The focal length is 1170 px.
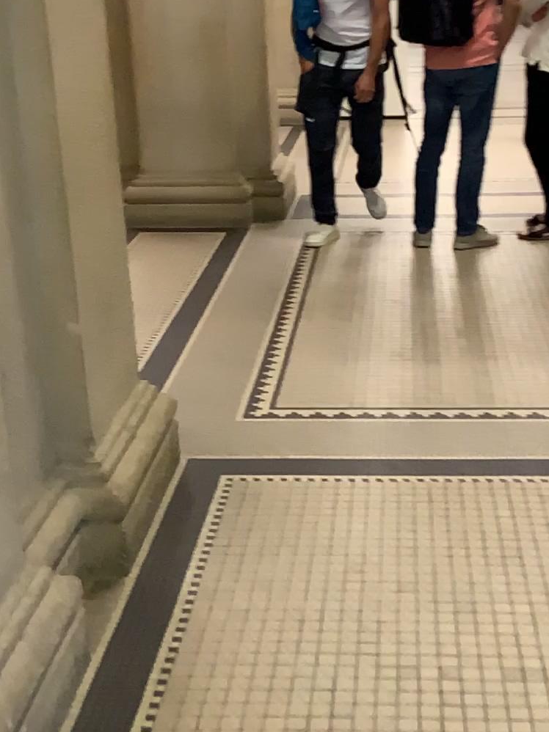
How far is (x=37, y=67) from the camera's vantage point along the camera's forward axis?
264cm

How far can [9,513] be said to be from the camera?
238 centimetres

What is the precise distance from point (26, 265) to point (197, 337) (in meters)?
1.89

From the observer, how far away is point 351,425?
12.4 feet

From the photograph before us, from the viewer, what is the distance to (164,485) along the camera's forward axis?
3377mm

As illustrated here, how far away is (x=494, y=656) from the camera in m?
2.52

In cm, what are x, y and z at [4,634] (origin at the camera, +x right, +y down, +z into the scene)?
(-50, 50, 220)

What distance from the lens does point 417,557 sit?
2.95 m

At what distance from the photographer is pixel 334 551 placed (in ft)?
9.84

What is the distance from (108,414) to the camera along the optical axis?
10.4 feet

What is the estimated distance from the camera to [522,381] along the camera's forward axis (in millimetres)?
4073

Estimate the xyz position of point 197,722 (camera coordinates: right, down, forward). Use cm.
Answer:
(-16, 72, 235)

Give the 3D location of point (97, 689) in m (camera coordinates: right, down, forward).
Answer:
(-0.37, 0.68, 2.48)
